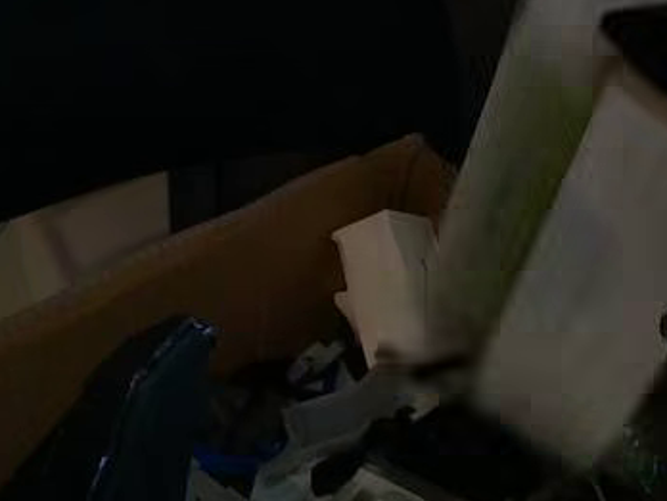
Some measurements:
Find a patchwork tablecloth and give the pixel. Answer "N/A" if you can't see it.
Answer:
N/A
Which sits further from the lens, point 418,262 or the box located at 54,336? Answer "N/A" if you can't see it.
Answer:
Point 418,262.
